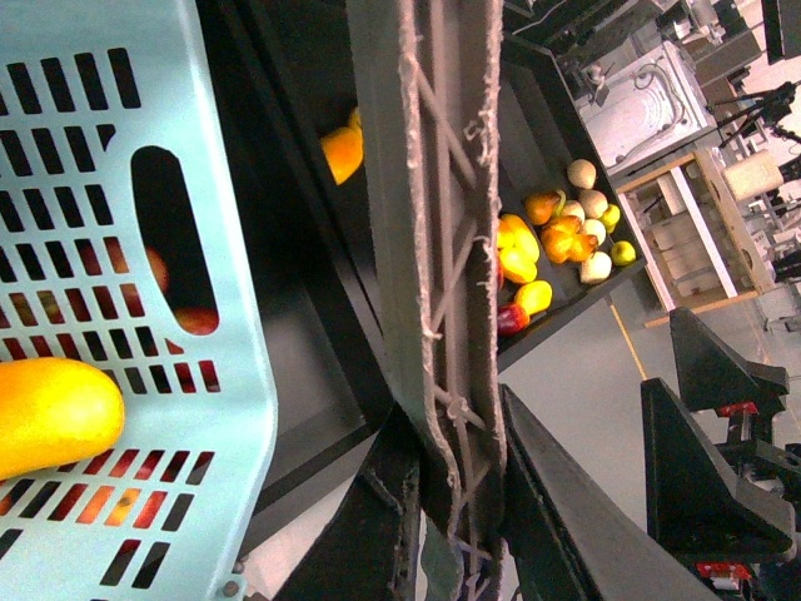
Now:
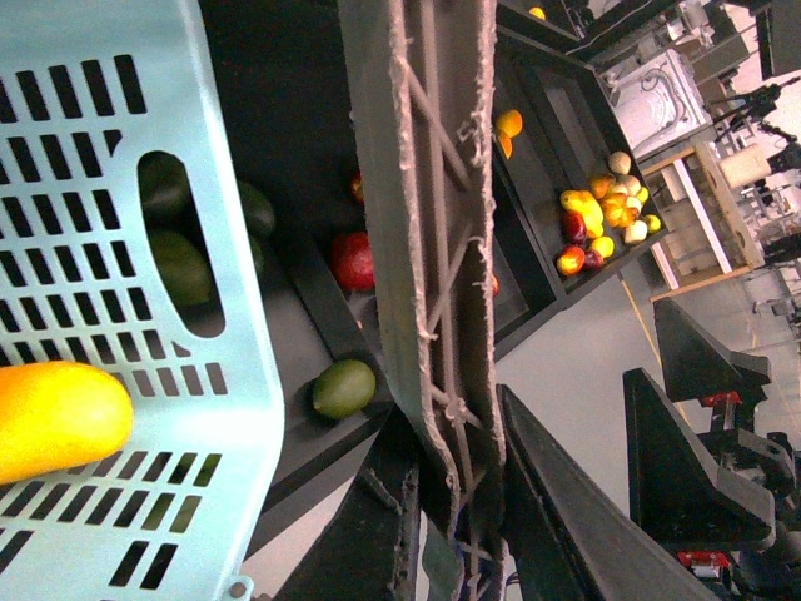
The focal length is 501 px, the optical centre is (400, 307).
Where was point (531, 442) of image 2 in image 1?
on the gripper
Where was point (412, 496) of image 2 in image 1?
on the gripper
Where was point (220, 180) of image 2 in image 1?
moved
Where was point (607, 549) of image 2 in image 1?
on the gripper
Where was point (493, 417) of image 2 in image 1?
on the gripper
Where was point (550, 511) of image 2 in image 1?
on the gripper
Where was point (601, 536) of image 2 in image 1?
on the gripper
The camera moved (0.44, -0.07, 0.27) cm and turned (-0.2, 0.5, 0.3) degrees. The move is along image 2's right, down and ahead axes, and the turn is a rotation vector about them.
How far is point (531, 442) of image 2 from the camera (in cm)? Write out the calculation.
Same point in image 1: it moves with the camera, so can't triangulate
Estimated depth ≈ 7.7 cm
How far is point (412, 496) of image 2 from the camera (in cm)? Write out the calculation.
Same point in image 1: it moves with the camera, so can't triangulate
Estimated depth ≈ 7.0 cm
